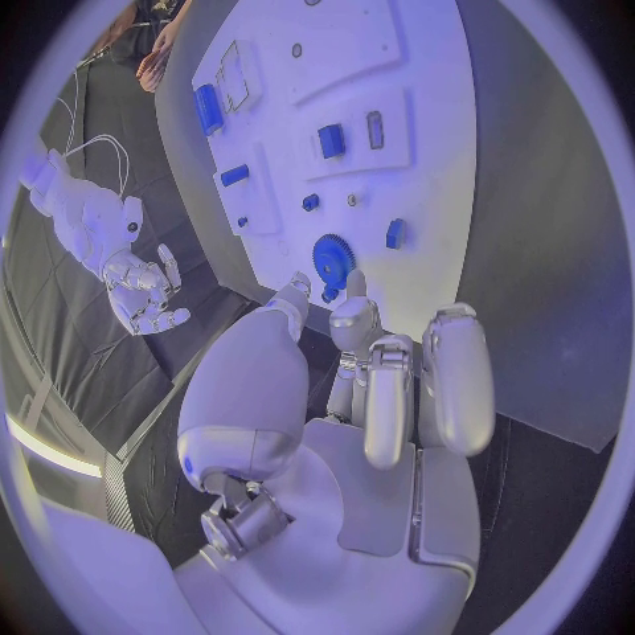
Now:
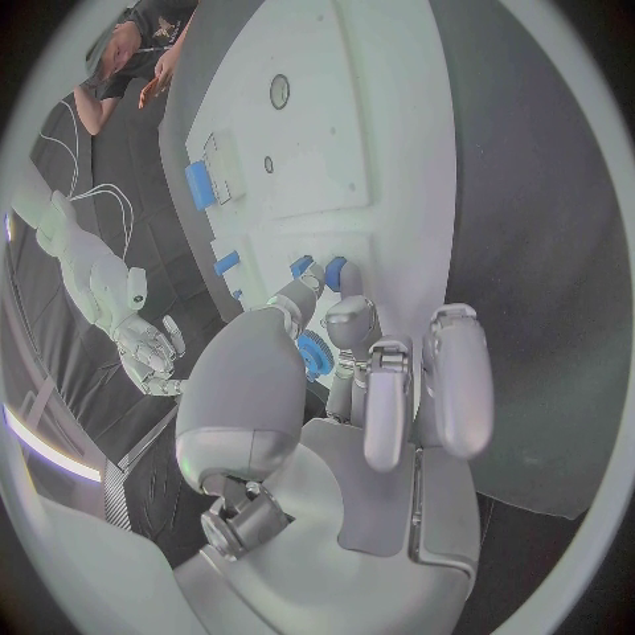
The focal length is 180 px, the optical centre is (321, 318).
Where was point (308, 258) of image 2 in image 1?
[337, 126]
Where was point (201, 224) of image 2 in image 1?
[203, 166]
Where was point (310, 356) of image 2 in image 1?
[329, 261]
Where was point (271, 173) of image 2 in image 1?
[299, 58]
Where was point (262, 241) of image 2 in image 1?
[278, 140]
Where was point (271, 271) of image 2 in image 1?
[286, 173]
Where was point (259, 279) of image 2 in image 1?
[271, 190]
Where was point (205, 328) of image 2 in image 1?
[202, 304]
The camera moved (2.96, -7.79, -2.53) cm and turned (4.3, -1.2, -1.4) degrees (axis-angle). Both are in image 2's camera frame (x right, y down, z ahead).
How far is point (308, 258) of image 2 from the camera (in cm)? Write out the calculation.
In image 1: (337, 126)
Lens distortion: too large to triangulate
Depth by eye ≈ 15.3 cm
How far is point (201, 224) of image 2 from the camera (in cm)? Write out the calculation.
In image 1: (203, 166)
Lens distortion: too large to triangulate
Depth by eye ≈ 34.8 cm
